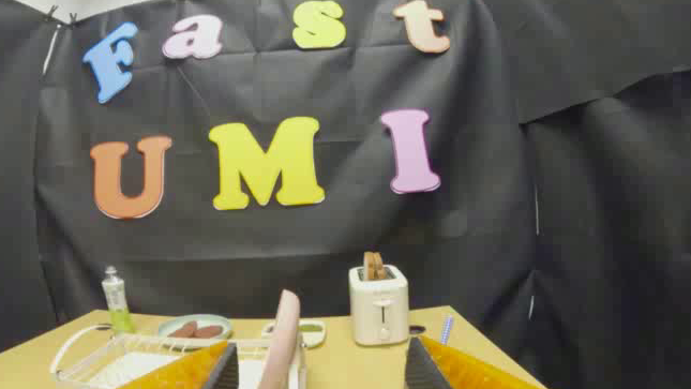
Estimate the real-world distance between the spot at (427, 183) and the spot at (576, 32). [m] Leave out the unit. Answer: 0.729
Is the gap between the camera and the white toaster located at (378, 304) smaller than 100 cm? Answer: yep
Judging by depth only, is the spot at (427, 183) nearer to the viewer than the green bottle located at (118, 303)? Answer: nope
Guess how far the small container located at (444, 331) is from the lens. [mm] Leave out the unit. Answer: 680
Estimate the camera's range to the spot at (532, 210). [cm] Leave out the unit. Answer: 104.1
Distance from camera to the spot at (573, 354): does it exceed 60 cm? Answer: yep
